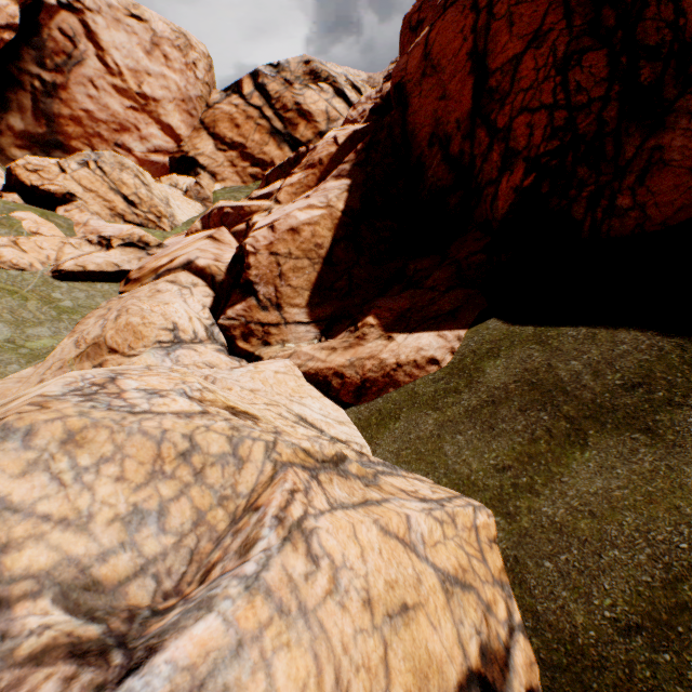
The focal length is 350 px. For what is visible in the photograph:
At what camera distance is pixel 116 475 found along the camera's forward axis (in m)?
3.90

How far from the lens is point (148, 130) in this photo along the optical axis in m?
33.2

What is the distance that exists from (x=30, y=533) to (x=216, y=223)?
20074 millimetres

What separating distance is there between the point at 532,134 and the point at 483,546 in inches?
514

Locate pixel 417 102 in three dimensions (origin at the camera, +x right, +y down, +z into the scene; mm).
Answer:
(3396, -11517, 16344)

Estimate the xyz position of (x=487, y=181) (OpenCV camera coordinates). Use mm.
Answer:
(5490, -6415, 13461)

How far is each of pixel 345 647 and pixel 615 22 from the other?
57.8ft

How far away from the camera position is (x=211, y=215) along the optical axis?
68.6ft

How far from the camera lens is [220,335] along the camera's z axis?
13.1m

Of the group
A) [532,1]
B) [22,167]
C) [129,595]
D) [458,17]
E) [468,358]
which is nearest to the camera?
[129,595]

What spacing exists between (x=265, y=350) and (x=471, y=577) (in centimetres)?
960

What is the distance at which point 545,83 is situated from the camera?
1172 cm

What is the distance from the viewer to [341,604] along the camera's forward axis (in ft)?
11.7

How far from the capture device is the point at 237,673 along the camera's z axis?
2.60m

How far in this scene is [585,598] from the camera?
5.71m

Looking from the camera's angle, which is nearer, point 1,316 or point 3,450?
point 3,450

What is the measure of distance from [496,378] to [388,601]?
21.5 ft

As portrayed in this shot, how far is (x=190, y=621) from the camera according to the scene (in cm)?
287

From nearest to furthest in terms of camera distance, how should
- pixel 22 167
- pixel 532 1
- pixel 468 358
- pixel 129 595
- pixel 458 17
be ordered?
1. pixel 129 595
2. pixel 468 358
3. pixel 532 1
4. pixel 458 17
5. pixel 22 167

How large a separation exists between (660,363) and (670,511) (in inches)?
126

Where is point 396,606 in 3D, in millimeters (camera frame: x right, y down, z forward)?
(584, 3018, 4016)

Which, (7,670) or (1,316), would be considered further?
(1,316)

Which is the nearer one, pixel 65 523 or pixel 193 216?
pixel 65 523
